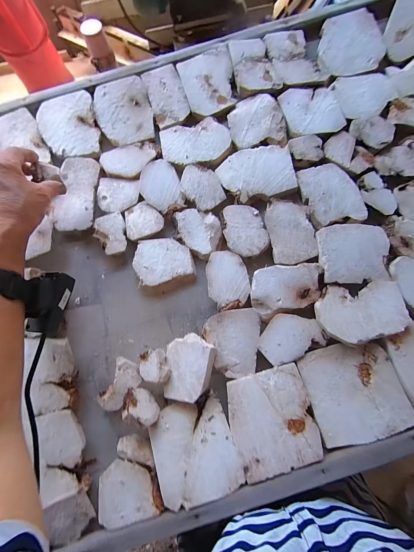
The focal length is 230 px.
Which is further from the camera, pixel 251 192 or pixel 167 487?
pixel 251 192

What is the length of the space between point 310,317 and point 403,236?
0.179 metres

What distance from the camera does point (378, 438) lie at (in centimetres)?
26.3

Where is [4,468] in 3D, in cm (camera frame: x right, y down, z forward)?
(-14.4, 13.7, 16.5)

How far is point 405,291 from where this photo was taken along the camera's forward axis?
30.3cm

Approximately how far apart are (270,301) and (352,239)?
0.145 meters

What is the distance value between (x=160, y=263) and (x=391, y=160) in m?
0.393

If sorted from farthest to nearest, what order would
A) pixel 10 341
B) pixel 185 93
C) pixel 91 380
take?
pixel 185 93
pixel 91 380
pixel 10 341

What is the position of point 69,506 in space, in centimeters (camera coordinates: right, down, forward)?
(-15.8, 26.6, 26.4)

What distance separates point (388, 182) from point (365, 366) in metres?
0.277

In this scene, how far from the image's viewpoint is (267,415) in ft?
0.920

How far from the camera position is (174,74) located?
41.0 cm

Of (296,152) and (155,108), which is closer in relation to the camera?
(296,152)

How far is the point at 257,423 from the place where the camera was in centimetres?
27.9

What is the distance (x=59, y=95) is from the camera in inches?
16.35

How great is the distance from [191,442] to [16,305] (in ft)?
0.809

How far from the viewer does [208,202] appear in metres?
0.364

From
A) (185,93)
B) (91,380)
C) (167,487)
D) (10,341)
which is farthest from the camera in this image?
(185,93)

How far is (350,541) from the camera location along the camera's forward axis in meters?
0.208

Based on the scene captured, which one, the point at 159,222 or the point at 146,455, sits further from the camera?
the point at 159,222

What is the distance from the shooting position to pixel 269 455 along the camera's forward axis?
0.267 m

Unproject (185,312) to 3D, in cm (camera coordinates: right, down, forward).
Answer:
(-3.1, 5.5, 34.3)

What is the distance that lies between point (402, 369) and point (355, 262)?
0.141m
